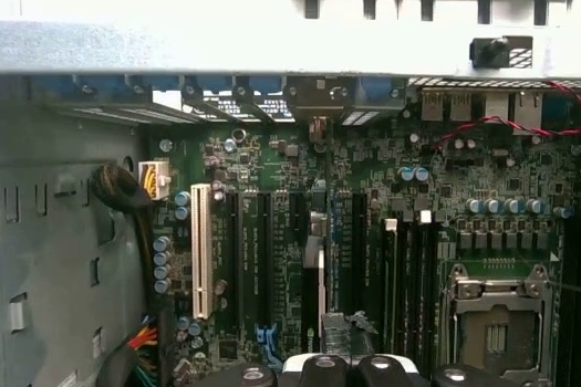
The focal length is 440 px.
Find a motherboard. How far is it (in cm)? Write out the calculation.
Pixel: (410, 227)
Edge pixels: (154, 235), (564, 241)
Size in pixels = √((564 − 154)² + (241 − 235)²) = 410 px
Real size ≈ 27.5 cm
Depth = focal length × real size / size in pixels = 440 × 27.5 / 410 = 29.5 cm
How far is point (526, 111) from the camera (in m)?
0.257
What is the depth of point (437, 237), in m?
0.287
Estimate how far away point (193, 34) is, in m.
0.131
